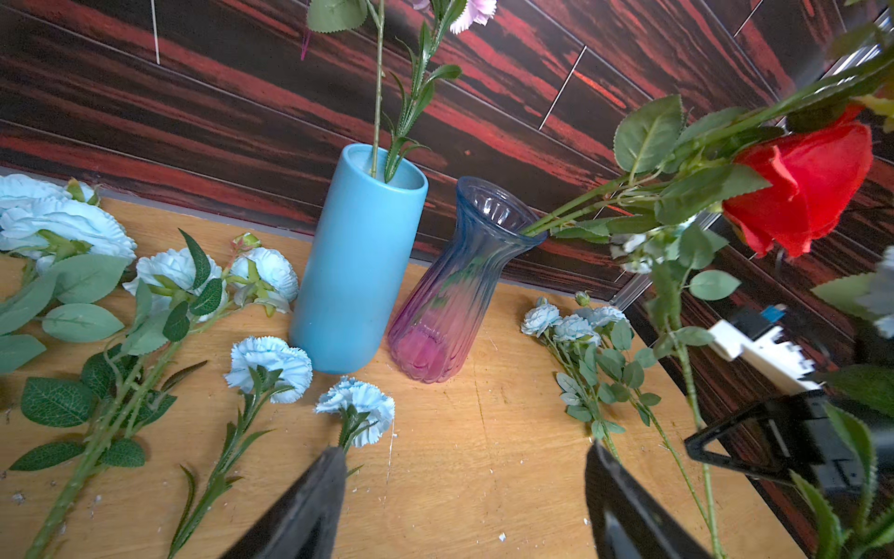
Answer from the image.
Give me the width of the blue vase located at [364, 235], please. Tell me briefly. About 82 mm.
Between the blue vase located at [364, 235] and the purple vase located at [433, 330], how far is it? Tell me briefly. approx 134 mm
